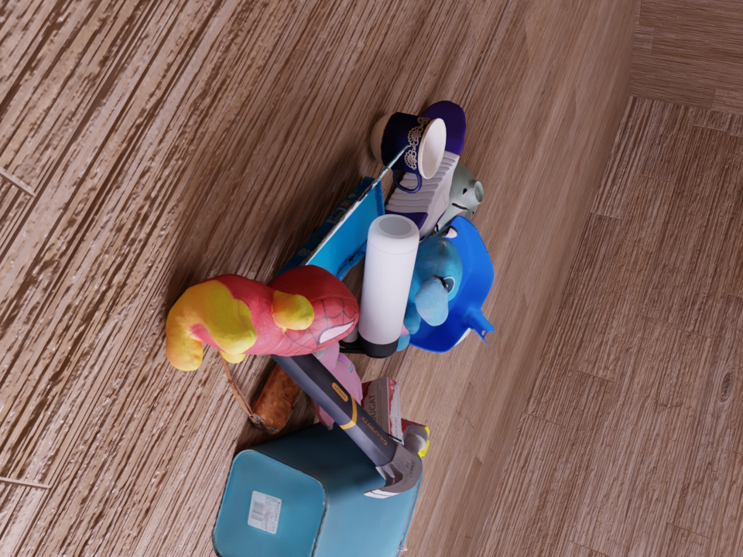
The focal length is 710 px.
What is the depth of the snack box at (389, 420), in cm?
112.4
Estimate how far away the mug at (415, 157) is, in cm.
102.2
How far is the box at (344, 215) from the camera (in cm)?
93.5
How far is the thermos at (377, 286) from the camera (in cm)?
101.0
